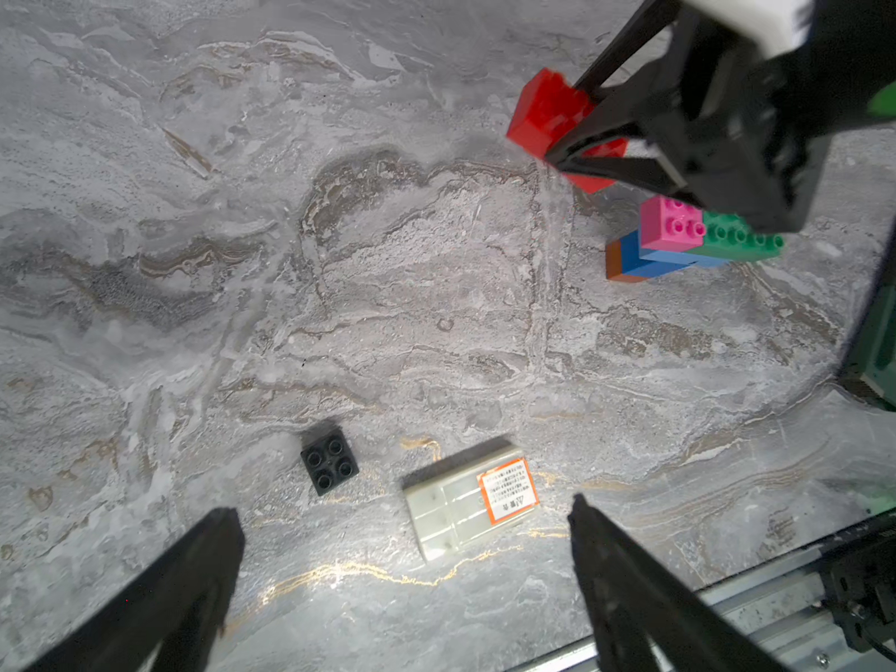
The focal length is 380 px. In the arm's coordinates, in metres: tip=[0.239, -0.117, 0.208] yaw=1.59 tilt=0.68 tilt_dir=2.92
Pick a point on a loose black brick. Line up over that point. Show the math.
Loose black brick: at (330, 460)
Spot straight below the gripper: (359, 439)
Offset right in the image ≈ -0.021 m
Offset up in the image ≈ -0.011 m
Image right, in the arm's axes = (cos(yaw), sin(yaw)) = (cos(1.59), sin(1.59)) = (-0.019, 1.000)
Image up, in the arm's axes = (-sin(yaw), cos(yaw)) = (-1.000, -0.019)
Move = offset right * image right + offset up * image up = -0.021 * (-0.019, 1.000) + (-0.011) * (-1.000, -0.019) = (0.011, -0.021) m
Target = tip + move = (0.239, -0.117) + (0.011, -0.021) = (0.250, -0.138) m
Length of the move = sqrt(0.011^2 + (-0.021)^2) = 0.024 m
Already lined up (within 0.02 m)? 0.024 >= 0.02, so no
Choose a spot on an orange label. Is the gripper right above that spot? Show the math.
Orange label: at (511, 491)
Spot straight below the gripper: (359, 439)
Offset right in the image ≈ 0.113 m
Offset up in the image ≈ -0.036 m
Image right, in the arm's axes = (cos(yaw), sin(yaw)) = (cos(1.59), sin(1.59)) = (-0.019, 1.000)
Image up, in the arm's axes = (-sin(yaw), cos(yaw)) = (-1.000, -0.019)
Move = offset right * image right + offset up * image up = 0.113 * (-0.019, 1.000) + (-0.036) * (-1.000, -0.019) = (0.034, 0.114) m
Target = tip + move = (0.239, -0.117) + (0.034, 0.114) = (0.273, -0.003) m
Length of the move = sqrt(0.034^2 + 0.114^2) = 0.119 m
Lined up (within 0.02 m)? 0.119 >= 0.02, so no
